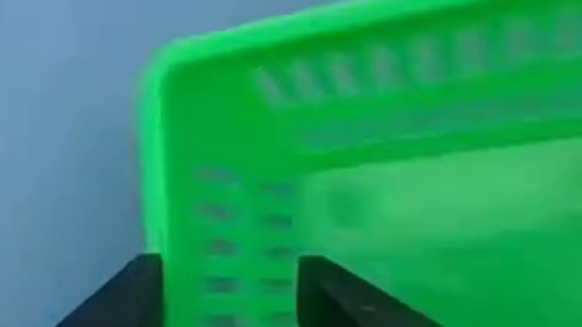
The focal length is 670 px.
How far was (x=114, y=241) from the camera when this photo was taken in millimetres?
155

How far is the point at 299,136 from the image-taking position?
0.140m

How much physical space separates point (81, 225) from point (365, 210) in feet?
0.216

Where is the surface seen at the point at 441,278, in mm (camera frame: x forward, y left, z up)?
(148, -31, -24)

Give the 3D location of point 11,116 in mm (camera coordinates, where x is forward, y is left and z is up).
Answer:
(157, 70, 12)

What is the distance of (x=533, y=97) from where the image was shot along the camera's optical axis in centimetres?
13.9

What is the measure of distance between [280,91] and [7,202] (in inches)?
2.97

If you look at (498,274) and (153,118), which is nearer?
(153,118)

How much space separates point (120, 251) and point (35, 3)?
6.9cm

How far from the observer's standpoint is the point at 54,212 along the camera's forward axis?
0.153m

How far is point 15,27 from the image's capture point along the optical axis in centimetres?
16.3

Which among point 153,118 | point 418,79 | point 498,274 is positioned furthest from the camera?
point 498,274

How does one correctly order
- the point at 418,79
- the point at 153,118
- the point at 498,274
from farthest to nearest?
the point at 498,274 > the point at 418,79 > the point at 153,118

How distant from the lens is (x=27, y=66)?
0.161 meters

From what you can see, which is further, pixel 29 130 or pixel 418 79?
pixel 29 130

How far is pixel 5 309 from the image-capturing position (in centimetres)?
14.5

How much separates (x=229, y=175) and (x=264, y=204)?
15mm

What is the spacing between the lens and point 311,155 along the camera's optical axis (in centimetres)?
14.7

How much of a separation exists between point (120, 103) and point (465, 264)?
88mm

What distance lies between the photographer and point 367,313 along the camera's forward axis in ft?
0.275

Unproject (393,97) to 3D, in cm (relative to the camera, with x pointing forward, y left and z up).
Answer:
(13.0, -1.8, 1.2)

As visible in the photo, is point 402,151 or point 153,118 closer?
point 153,118

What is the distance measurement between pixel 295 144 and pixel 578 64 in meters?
0.053
